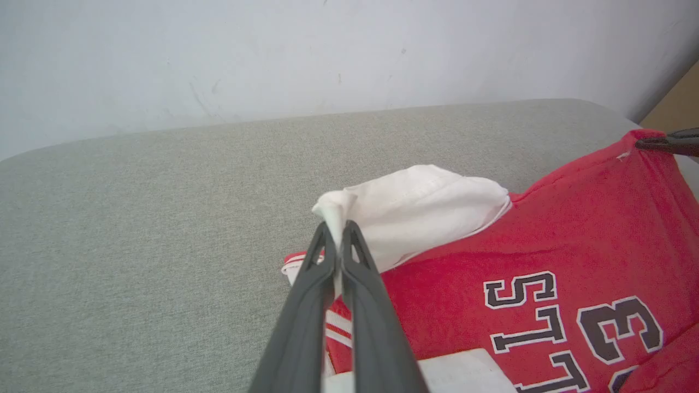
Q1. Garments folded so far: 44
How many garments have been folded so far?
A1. 44 garments have been folded so far.

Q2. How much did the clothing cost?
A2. I can't tell its price from the photo.

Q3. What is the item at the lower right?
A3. A red sports jersey

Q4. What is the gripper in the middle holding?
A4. It is pinching a piece of white fabric on the garment.

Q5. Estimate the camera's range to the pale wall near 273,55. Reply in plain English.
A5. In camera coordinates, the pale wall near 273,55 has a depth of 462 millimetres.

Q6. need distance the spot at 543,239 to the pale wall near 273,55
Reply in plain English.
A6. Taking depth into account, the spot at 543,239 and the pale wall near 273,55 are 485 millimetres apart.

